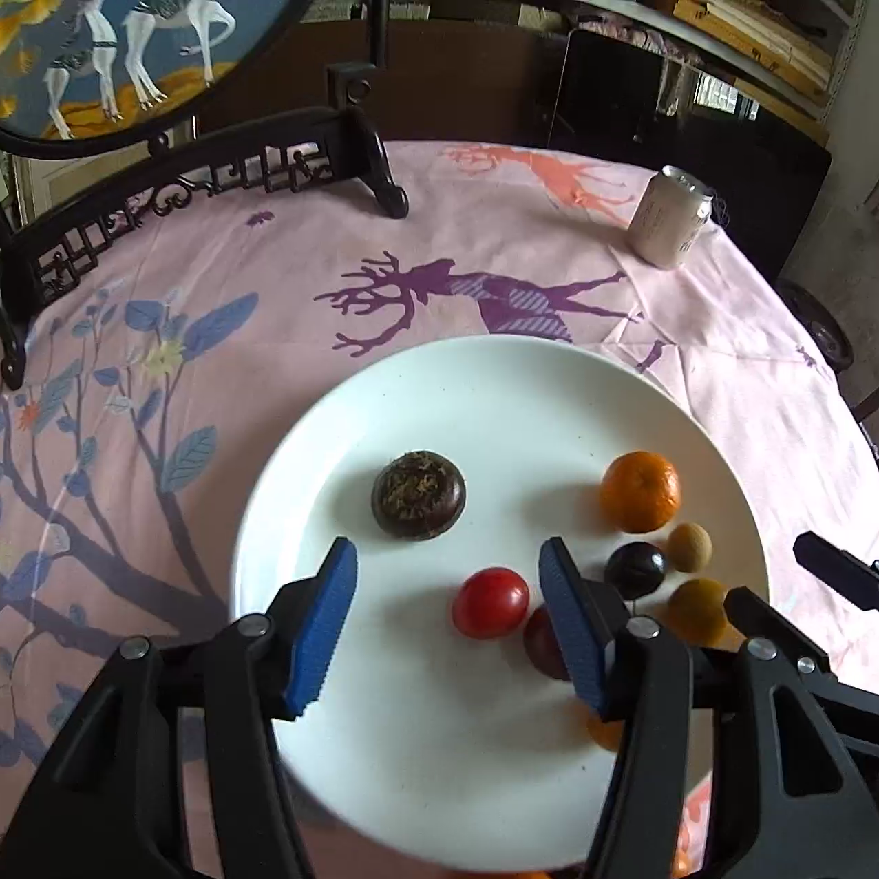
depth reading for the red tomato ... 15 centimetres
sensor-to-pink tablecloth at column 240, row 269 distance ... 28 centimetres
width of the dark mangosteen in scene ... 4 centimetres
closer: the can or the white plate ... the white plate
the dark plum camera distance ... 17 centimetres
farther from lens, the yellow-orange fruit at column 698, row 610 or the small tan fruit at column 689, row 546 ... the small tan fruit
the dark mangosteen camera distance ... 18 centimetres
